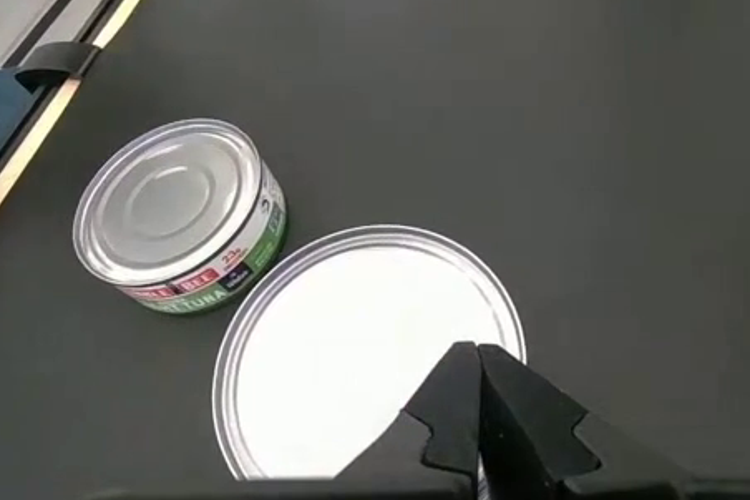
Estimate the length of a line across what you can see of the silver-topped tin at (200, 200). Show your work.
Real span ≈ 8.0 cm
Endpoints: (116, 285), (255, 146)
Span in pixels = √((255 − 116)² + (285 − 146)²) = 197 px
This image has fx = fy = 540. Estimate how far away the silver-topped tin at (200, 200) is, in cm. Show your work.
Distance = focal length × real span / span in pixels = 540 × 8.0 / 197 = 21.9 cm
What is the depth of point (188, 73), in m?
0.32
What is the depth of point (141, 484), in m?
0.21
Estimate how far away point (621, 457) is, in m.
0.06
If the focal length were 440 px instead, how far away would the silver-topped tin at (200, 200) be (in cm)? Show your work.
Distance = focal length × real span / span in pixels = 440 × 8.0 / 197 = 17.9 cm
